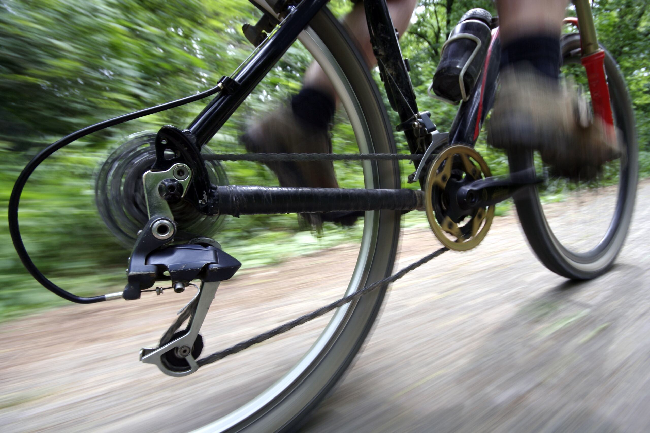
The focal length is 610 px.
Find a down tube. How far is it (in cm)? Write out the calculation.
Pixel: (477, 99)
Endpoints: (462, 143), (497, 27)
Size in pixels = sqrt((497 - 462)^2 + (143 - 27)^2) = 121 px
True size ≈ 21.5 cm
Depth = focal length * true size / size in pixels = 610 * 21.5 / 121 = 108.4 cm
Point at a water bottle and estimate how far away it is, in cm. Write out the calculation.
Pixel: (463, 56)
Endpoints: (446, 99), (482, 9)
Size in pixels = sqrt((482 - 446)^2 + (99 - 9)^2) = 97 px
True size ≈ 17.3 cm
Depth = focal length * true size / size in pixels = 610 * 17.3 / 97 = 108.8 cm
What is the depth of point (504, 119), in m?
0.974
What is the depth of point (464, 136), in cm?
104.1
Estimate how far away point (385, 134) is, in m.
0.934
